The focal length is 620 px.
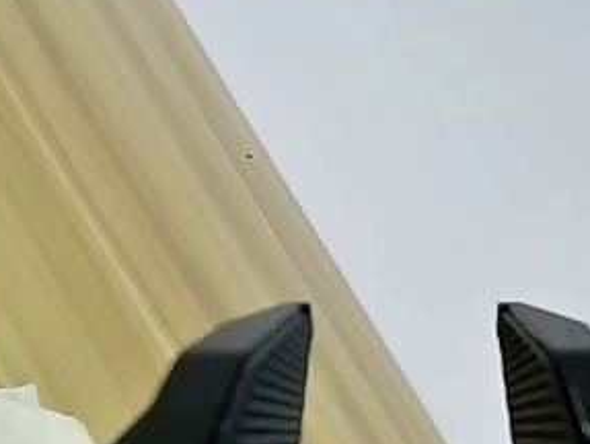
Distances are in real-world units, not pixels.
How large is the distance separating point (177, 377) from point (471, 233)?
0.50 m

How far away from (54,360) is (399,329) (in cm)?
34.5

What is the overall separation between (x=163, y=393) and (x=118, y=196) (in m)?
0.32

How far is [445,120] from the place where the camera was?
0.55m

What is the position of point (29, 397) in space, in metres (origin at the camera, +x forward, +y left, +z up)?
(0.241, 0.100, -0.067)

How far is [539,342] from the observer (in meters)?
0.07

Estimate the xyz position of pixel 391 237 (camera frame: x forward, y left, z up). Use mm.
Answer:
(554, -87, -14)

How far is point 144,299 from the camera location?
34.2 centimetres

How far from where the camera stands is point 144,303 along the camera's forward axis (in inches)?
13.43

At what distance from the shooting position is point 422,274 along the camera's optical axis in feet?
1.79

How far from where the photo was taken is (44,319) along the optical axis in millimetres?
281

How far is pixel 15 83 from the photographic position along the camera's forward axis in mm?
349

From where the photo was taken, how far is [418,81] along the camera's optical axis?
55.3 cm

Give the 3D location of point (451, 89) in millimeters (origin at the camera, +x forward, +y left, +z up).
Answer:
(547, -137, 115)

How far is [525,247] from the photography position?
527 mm
